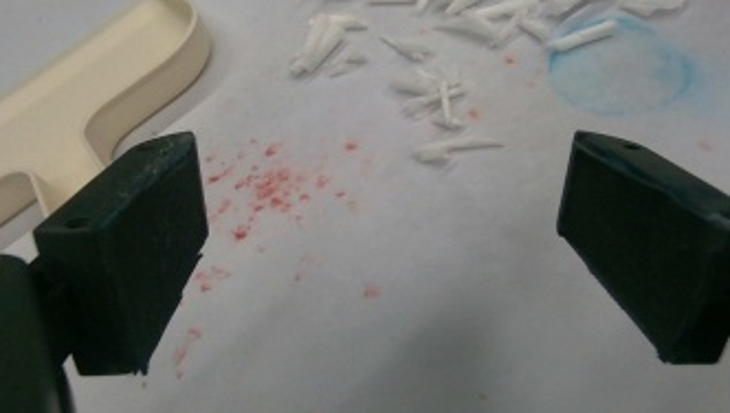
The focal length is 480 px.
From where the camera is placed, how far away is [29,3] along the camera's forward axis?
12.48 inches

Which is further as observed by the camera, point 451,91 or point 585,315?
point 451,91

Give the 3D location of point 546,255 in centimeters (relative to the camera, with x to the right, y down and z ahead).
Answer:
(5.2, 1.4, 13.8)

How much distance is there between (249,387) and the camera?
0.138 metres

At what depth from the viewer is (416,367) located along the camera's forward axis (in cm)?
13.0

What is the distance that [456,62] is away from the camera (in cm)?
18.7

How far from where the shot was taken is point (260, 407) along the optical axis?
134 millimetres

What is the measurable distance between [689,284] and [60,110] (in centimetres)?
26.4

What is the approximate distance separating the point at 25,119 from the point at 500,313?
0.245 m

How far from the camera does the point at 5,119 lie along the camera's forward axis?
0.241 m

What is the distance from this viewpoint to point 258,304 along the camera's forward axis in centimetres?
15.1

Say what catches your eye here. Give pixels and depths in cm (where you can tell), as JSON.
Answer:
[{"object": "dustpan", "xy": [34, 126], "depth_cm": 23.2}, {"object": "faint blue ring", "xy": [618, 64]}]

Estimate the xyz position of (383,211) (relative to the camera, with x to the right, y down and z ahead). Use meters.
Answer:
(0.006, 0.002, 0.158)

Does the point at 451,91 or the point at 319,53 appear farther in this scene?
the point at 319,53

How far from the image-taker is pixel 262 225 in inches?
6.57

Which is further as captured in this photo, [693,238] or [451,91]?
[451,91]

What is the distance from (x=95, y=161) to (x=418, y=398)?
141 millimetres

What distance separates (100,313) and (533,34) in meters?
0.175
